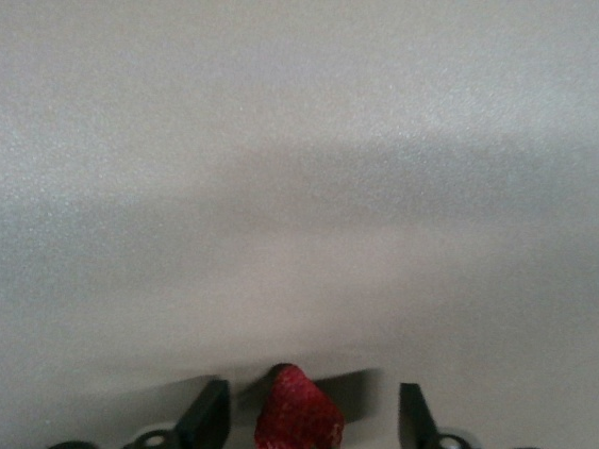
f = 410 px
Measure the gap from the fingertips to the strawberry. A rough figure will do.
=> 0.03 meters
